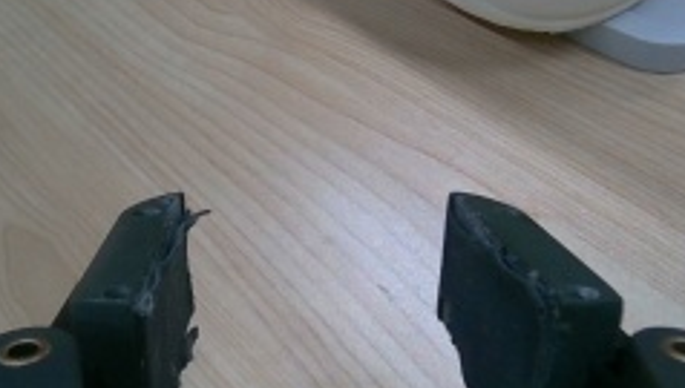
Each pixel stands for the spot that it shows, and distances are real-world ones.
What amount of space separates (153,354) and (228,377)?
120 mm

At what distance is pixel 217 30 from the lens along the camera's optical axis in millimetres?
267

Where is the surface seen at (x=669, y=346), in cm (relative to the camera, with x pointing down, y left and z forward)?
(1.7, -3.5, 7.2)

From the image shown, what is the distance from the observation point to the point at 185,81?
255 mm

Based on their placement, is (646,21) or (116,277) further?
(646,21)

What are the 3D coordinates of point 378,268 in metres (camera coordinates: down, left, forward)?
(0.023, -0.010, 0.195)

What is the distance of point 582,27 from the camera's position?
217 mm

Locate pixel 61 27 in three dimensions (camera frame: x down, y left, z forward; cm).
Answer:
(-8.2, 13.7, 29.2)

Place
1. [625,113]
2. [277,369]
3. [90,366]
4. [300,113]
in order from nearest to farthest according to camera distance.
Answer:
[90,366]
[277,369]
[625,113]
[300,113]

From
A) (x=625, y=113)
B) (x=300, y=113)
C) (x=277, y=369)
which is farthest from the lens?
(x=300, y=113)

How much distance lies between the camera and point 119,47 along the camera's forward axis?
0.275 meters

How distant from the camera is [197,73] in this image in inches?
10.09

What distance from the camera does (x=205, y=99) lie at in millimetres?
247

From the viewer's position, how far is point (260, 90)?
24.4cm

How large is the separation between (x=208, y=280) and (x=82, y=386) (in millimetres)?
145

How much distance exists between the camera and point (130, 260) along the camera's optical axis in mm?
78

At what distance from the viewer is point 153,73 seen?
26.2 centimetres

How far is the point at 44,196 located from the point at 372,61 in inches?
5.49

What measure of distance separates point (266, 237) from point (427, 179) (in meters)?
0.056

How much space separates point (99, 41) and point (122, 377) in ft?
0.807

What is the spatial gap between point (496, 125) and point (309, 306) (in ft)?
0.282

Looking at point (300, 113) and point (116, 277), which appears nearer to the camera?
point (116, 277)

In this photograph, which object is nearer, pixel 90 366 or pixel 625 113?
pixel 90 366
